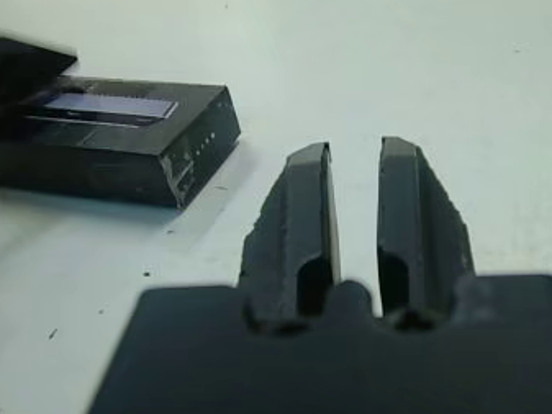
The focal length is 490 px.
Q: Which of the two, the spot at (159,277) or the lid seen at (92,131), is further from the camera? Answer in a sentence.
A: Between the lid seen at (92,131) and the spot at (159,277), the one that lies farther from the camera is the lid seen at (92,131).
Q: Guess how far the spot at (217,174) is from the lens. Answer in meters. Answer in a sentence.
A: The camera is separated from the spot at (217,174) by 0.219 m.
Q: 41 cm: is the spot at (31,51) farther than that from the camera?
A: No
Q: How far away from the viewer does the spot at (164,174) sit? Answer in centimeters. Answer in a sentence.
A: The distance between the lens and the spot at (164,174) is 19.4 cm.
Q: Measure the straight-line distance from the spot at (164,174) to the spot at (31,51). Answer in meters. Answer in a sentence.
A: The distance of the spot at (164,174) from the spot at (31,51) is about 0.085 m.
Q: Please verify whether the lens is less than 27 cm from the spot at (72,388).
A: Yes
